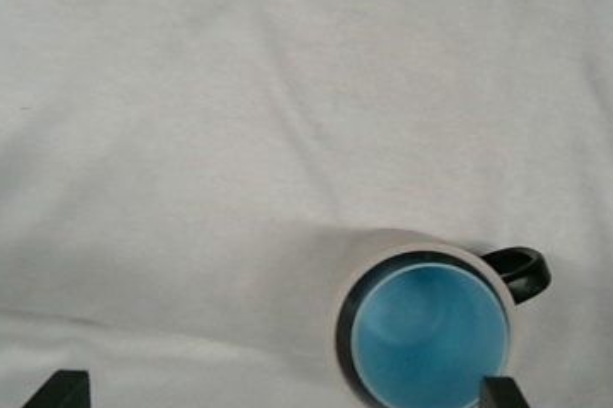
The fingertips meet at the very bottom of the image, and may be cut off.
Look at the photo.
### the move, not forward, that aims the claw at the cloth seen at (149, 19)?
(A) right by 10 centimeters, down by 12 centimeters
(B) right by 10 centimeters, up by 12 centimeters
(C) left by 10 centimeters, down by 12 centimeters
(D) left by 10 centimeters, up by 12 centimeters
D

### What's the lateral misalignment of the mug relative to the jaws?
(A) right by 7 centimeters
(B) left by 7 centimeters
A

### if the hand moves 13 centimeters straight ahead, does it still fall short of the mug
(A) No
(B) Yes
B

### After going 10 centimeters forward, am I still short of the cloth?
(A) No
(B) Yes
B

